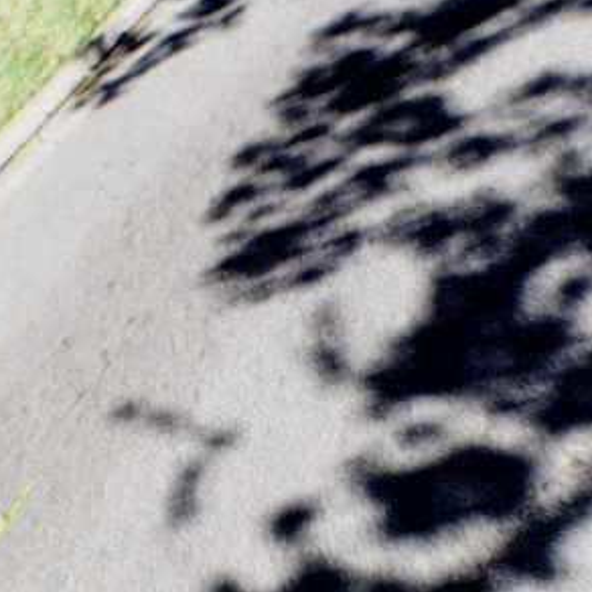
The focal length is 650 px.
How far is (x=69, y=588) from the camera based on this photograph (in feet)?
8.81

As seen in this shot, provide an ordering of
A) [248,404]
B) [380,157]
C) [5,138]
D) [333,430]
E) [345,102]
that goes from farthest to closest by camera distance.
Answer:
[5,138] → [345,102] → [380,157] → [248,404] → [333,430]

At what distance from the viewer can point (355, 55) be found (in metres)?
4.10

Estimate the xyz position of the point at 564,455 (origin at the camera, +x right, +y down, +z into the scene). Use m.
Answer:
(0.96, 0.58, 2.31)

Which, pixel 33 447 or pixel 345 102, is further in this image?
pixel 345 102

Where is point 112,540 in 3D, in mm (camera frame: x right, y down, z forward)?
(-830, 1107, 2755)

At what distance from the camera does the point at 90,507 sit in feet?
9.52

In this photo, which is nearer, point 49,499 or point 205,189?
point 49,499

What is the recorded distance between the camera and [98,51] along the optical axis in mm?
5204

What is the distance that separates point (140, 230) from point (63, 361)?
3.01 feet

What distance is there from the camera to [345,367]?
2853mm

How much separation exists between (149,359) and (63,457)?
652mm

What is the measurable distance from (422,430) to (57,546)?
69.2 inches

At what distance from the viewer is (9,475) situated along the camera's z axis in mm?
3202

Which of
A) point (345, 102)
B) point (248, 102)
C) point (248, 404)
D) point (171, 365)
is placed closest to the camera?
point (248, 404)

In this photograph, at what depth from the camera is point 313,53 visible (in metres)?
4.27

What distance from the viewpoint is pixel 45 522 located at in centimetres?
295

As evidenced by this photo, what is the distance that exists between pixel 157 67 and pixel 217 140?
1.13 metres

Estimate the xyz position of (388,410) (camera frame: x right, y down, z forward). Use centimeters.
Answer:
(38, 49, 266)

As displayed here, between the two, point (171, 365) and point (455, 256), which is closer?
point (455, 256)

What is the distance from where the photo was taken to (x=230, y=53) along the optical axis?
4.63m

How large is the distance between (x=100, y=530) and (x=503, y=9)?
3.42m

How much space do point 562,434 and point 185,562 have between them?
1.57 meters
